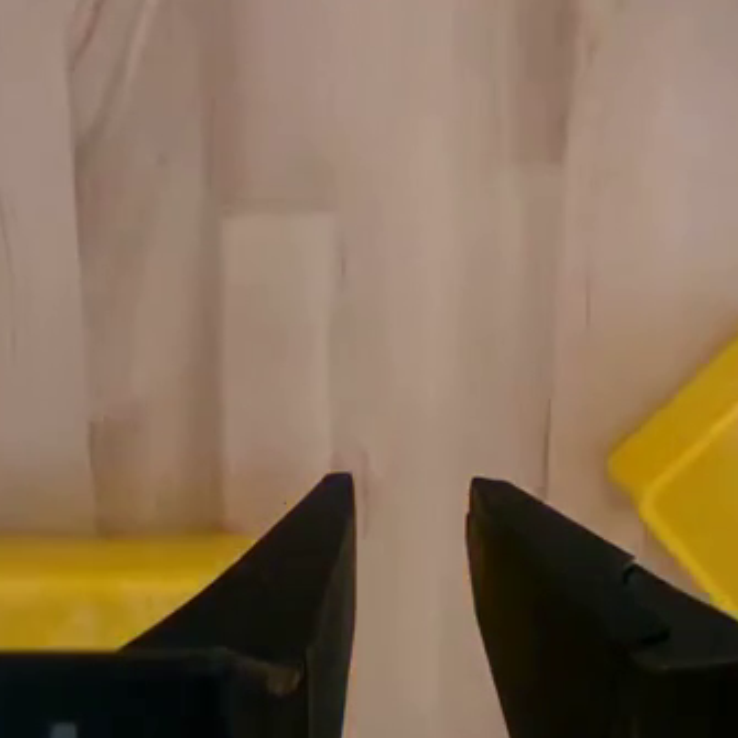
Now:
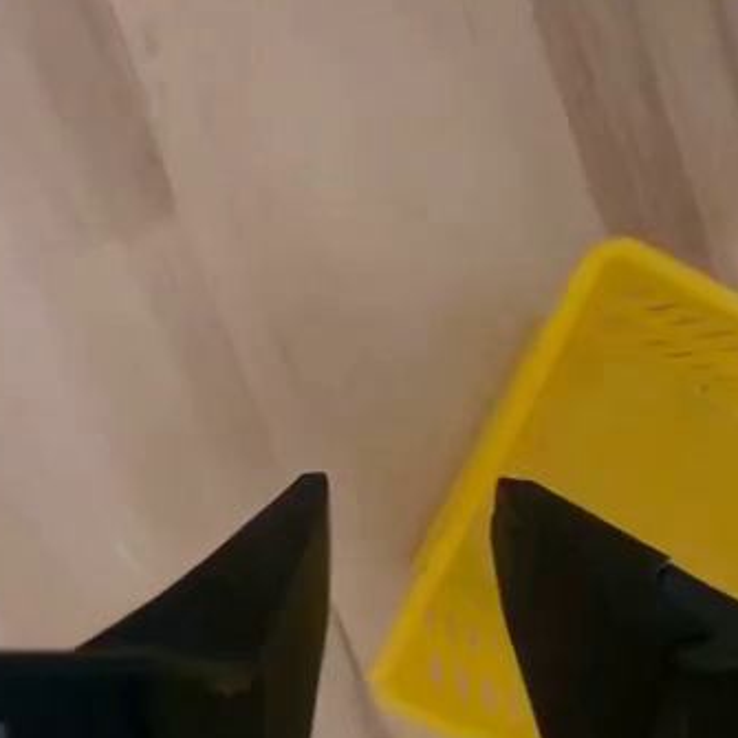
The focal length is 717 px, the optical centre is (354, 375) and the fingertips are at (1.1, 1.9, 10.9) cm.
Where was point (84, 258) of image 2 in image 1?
[490, 172]
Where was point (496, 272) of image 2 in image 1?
[728, 279]
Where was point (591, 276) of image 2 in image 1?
out of view
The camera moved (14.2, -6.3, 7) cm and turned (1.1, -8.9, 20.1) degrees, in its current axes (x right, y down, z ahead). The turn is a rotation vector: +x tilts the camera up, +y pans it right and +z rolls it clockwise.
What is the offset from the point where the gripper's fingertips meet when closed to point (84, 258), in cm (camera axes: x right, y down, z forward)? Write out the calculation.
In image 1: (490, 172)
Lens distortion: small
Without the rotation = (490, 172) rotated by (-1.1, 8.9, -20.1) degrees = (527, 125)
Shift in x = 527 - 84 = 443 px
Pixels from centre = 527 - 354 = 173 px
Depth = (focal length × move right - pixels from centre × move ahead) / shift = (717 × 14.2 - 173 × 7) / 443 = (10181.4 - 1211) / 443 = 8970.4 / 443 = 20.2 cm
Right of the camera = (x - centre x) × depth / focal length = (84 - 354) × 20.2 / 717 = -7.6 cm
Down from the camera = (y - centre y) × depth / focal length = (258 - 375) × 20.2 / 717 = -3.3 cm
Offset = (right, down, depth) - fingertips = (-7.6, -3.3, 20.2) - (1.1, 1.9, 10.9) = (-8.7, -5.2, 9.3) cm
If I closed now, would that point be between the fingertips? no
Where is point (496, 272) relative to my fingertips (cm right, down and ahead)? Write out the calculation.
In image 1: (728, 279)
Lens distortion: small
Without the rotation = (728, 279) rotated by (-1.1, 8.9, -20.1) degrees = (818, 130)
Shift in x = 818 - 496 = 322 px
Pixels from centre = 818 - 354 = 464 px
Depth = (focal length × move right - pixels from centre × move ahead) / shift = (717 × 14.2 - 464 × 7) / 322 = (10181.4 - 3248) / 322 = 6933.4 / 322 = 21.5 cm
Right of the camera = (x - centre x) × depth / focal length = (496 - 354) × 21.5 / 717 = 4.3 cm
Down from the camera = (y - centre y) × depth / focal length = (272 - 375) × 21.5 / 717 = -3.1 cm
Offset = (right, down, depth) - fingertips = (4.3, -3.1, 21.5) - (1.1, 1.9, 10.9) = (3.2, -5.0, 10.6) cm
If I closed now, would that point be between the fingertips? no
